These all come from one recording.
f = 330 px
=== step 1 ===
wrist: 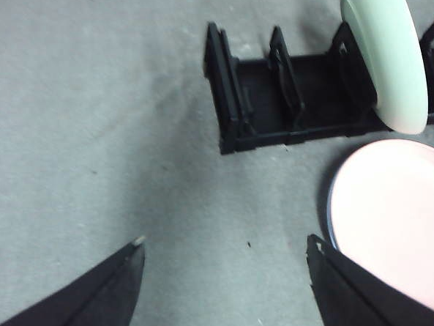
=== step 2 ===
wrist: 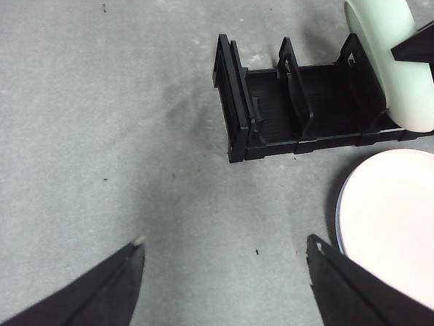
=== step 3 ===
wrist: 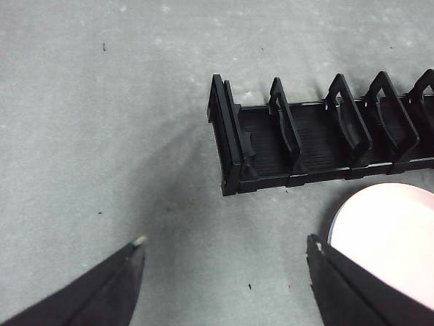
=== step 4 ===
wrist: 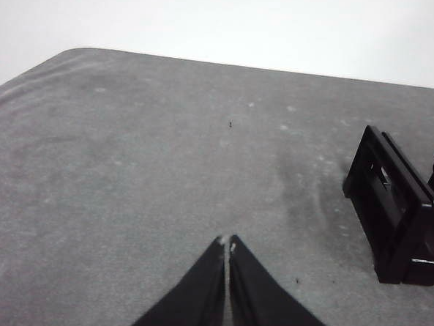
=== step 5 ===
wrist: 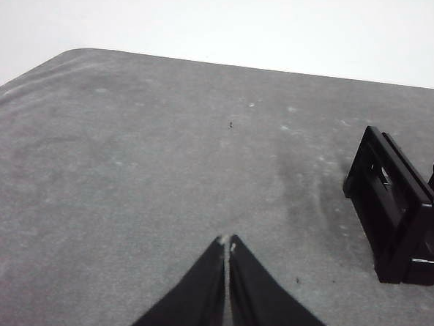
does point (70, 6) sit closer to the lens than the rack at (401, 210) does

No.

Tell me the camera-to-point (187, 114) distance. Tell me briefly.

Roughly 48.6 cm.

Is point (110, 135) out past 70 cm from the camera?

No.

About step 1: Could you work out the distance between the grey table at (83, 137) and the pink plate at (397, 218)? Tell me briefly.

It comes to 36.5 cm.

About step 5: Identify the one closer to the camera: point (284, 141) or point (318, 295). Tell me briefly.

Point (318, 295) is closer.

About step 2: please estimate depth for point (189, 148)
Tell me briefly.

Approximately 39.0 cm.

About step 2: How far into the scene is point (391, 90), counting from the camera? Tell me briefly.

Somewhere near 30.0 cm.

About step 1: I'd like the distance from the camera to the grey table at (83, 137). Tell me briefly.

I'd say 37.5 cm.

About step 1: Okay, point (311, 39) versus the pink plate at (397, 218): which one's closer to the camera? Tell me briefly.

The pink plate at (397, 218) is closer.

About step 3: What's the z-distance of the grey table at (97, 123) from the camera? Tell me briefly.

42.5 cm or so.

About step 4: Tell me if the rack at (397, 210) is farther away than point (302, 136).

No.

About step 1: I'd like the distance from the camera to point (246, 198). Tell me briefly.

Estimated at 36.8 cm.

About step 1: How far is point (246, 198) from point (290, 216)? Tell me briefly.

It comes to 5.2 cm.

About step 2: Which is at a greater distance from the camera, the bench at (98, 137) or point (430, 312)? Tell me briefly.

The farther one is the bench at (98, 137).

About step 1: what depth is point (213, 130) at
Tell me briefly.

Maybe 39.6 cm.

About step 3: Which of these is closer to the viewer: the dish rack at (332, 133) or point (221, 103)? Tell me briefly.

Point (221, 103), I think.

